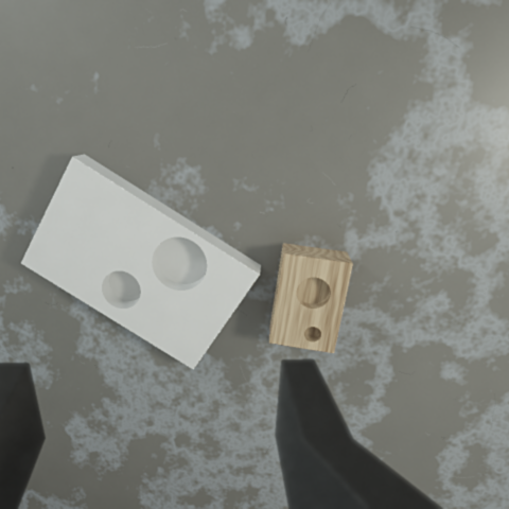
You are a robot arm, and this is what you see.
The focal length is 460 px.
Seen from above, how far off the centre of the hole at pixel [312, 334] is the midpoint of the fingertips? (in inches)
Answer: 5.5 inches
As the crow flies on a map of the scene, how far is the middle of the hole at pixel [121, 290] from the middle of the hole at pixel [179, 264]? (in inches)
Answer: 2.5 inches
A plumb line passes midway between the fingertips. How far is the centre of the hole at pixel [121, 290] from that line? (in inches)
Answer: 5.9 inches
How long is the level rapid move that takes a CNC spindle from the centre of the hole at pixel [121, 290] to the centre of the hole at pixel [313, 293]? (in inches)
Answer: 6.9 inches
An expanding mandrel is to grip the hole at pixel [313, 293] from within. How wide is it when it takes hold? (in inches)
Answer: 1.1 inches
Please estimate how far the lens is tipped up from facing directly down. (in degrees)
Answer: 17 degrees
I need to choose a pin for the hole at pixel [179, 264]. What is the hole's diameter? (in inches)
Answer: 2.0 inches
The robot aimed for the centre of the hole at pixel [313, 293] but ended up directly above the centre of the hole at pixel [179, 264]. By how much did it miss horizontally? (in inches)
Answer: 4.8 inches
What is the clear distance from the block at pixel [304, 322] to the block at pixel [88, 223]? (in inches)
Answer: 0.7 inches
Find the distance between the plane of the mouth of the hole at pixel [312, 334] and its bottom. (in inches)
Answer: 0.4 inches
